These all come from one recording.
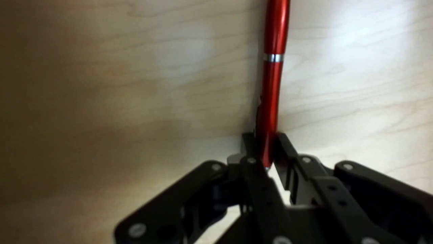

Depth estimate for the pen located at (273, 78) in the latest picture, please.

5.8 inches

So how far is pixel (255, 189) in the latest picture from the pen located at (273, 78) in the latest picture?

2.9 inches

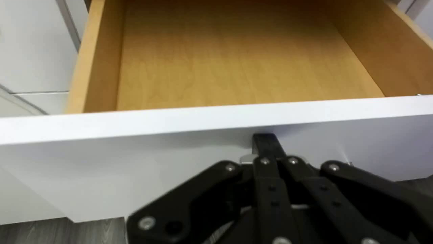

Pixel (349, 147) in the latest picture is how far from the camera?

7.3 inches

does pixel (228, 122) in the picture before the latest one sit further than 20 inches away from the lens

nope

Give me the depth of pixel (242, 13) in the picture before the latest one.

5.6 inches

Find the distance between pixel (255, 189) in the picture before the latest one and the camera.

3.8 inches

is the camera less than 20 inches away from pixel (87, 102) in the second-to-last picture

yep

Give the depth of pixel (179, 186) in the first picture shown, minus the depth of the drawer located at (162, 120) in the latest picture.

-1.5 inches

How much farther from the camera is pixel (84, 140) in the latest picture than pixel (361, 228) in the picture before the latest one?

2.3 inches

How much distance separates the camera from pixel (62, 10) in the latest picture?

10.6 inches

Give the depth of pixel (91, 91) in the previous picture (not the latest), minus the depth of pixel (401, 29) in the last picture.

-6.0 inches

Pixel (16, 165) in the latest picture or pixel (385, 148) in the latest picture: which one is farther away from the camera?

pixel (385, 148) in the latest picture

